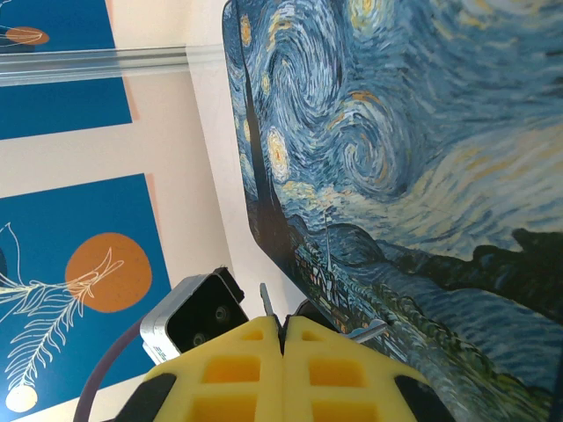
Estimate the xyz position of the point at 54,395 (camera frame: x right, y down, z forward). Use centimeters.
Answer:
(-43.9, 35.8, 66.5)

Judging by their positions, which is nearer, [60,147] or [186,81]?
[60,147]

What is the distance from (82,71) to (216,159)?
1.118 feet

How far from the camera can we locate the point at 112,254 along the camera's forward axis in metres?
0.705

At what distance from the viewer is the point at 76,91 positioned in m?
0.689

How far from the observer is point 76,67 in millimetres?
675

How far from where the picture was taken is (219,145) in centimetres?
58.4

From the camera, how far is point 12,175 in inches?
25.60

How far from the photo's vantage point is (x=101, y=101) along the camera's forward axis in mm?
705

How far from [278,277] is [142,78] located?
55.4 cm

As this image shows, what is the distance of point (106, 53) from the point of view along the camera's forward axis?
0.681 m

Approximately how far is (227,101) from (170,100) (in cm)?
32.8

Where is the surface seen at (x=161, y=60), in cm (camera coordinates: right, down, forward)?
(-25.1, -31.9, 72.7)

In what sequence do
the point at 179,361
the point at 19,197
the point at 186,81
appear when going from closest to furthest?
1. the point at 179,361
2. the point at 19,197
3. the point at 186,81

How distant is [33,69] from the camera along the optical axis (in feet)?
2.130

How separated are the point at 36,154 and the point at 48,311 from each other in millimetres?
307

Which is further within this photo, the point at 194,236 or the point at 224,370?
the point at 194,236
